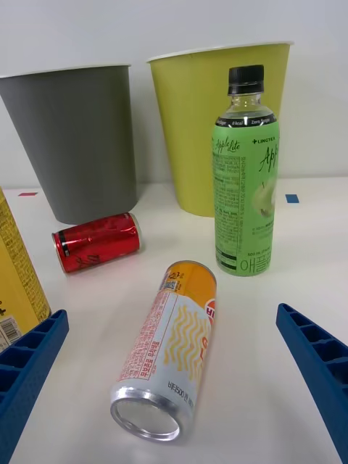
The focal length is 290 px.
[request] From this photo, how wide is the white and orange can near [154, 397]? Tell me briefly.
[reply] It measures about 5.1 cm.
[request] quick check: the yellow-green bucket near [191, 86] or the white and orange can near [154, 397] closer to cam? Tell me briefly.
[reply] The white and orange can sits closer.
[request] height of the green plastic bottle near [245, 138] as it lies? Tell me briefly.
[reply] Its top is 20.2 cm up.
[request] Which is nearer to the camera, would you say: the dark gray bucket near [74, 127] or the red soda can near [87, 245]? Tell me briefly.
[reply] That would be the red soda can.
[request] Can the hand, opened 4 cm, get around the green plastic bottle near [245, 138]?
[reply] No
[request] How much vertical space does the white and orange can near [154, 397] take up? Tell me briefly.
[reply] Its top is 5.3 cm up.
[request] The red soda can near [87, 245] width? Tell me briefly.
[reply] It measures about 5.2 cm.
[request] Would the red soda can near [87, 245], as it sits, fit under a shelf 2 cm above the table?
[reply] No
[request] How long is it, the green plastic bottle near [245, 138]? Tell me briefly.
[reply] About 20.5 cm.
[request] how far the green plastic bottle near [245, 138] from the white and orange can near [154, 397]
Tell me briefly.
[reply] Best guess: 20.9 cm.
